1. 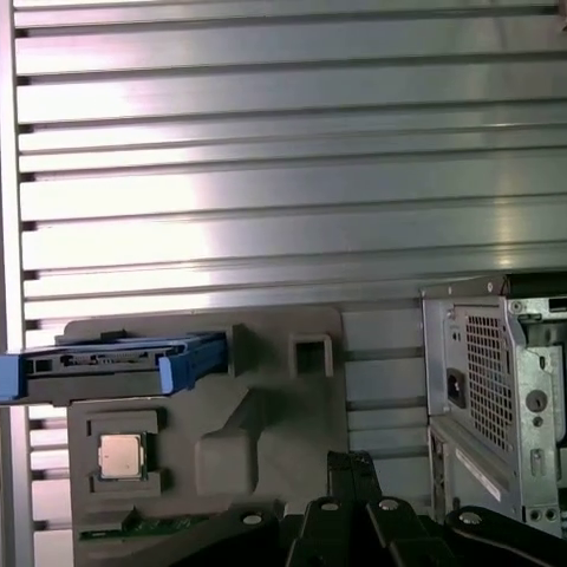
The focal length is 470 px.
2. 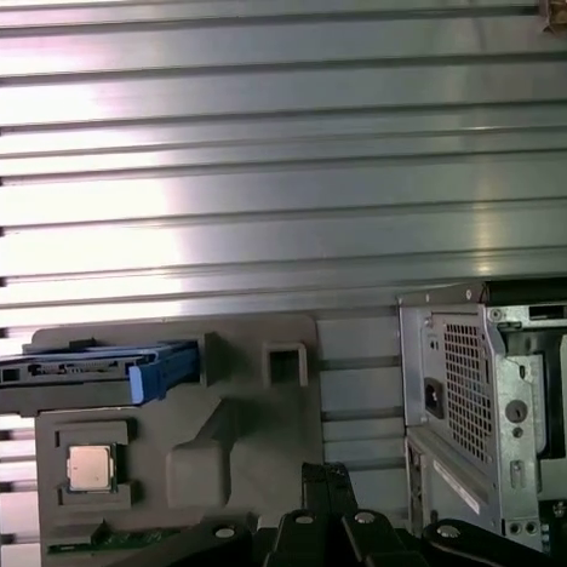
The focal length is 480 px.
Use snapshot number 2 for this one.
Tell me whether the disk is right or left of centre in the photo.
left

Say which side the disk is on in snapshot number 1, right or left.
left

